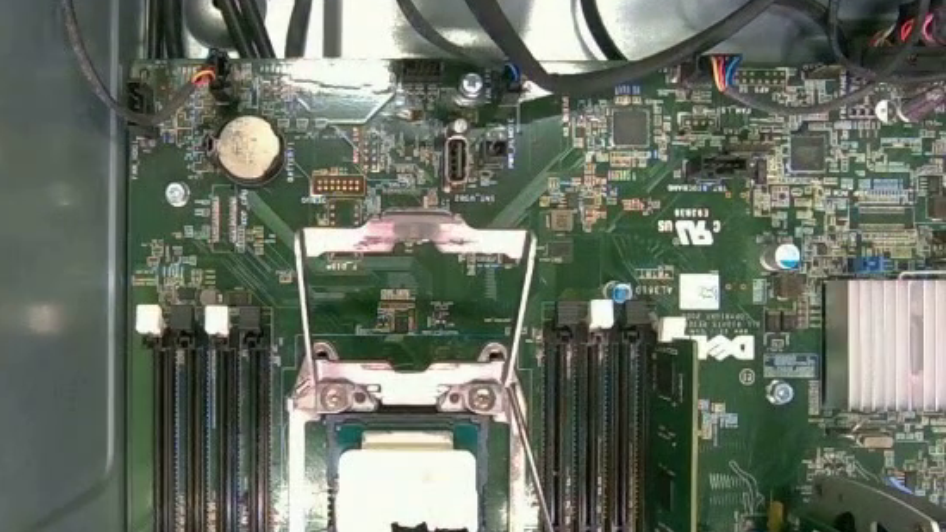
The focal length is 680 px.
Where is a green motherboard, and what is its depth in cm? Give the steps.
Position in the image: (407, 266)
Endpoints: (130, 359), (824, 367)
Span in pixels = sqrt((824 - 130)^2 + (367 - 359)^2) = 694 px
Physical span: about 22.5 cm
Depth = focal length * physical span / span in pixels = 680 * 22.5 / 694 = 22.0 cm
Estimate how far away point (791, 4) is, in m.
0.215
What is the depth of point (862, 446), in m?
0.220
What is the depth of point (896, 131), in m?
0.221
